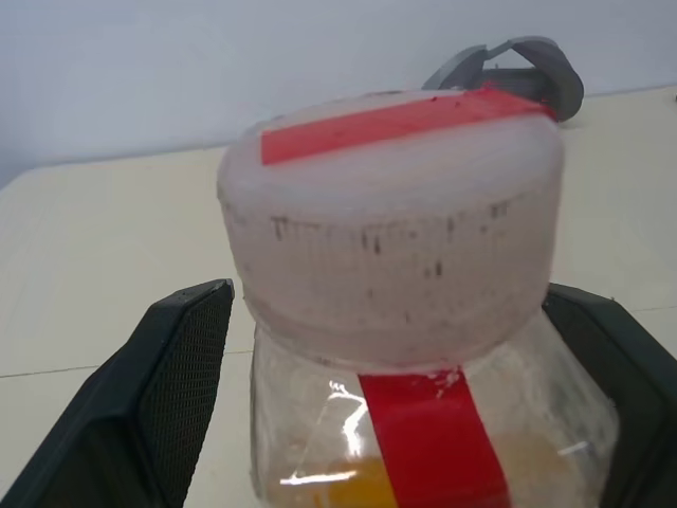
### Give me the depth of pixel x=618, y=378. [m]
0.064m

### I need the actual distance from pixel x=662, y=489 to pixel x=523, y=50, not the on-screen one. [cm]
45.6cm

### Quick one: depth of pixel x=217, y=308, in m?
0.090m

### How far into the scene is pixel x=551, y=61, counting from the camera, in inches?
16.7in

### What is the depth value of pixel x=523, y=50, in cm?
42.2cm

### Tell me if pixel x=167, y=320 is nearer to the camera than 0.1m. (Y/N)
Y

